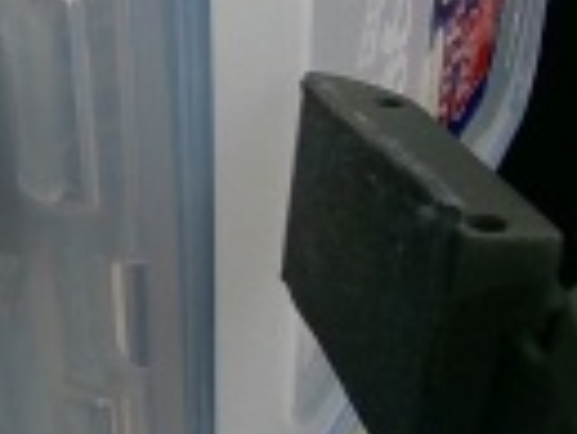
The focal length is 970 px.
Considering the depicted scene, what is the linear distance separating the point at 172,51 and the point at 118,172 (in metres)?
0.02

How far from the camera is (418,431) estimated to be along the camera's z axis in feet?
0.30

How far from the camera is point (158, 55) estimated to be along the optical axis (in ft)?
0.33

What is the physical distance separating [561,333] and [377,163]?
0.083ft

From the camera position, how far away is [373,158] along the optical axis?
3.95 inches

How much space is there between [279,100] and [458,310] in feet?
0.22

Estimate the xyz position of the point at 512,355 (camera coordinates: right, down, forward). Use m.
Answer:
(0.017, 0.011, 0.086)

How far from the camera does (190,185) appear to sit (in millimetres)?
109

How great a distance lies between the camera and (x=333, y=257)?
0.356 feet

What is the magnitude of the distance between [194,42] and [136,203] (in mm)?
21

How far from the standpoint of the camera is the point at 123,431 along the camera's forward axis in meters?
0.13

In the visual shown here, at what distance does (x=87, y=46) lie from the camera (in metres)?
0.10

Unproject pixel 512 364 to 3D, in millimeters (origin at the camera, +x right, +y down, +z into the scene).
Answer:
(17, 12, 86)

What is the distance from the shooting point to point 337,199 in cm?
10.7

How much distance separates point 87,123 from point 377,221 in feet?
0.11

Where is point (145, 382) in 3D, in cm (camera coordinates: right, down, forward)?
(-1.8, 2.1, 12.5)

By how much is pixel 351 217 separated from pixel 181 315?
2.5 cm

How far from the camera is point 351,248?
0.10 meters
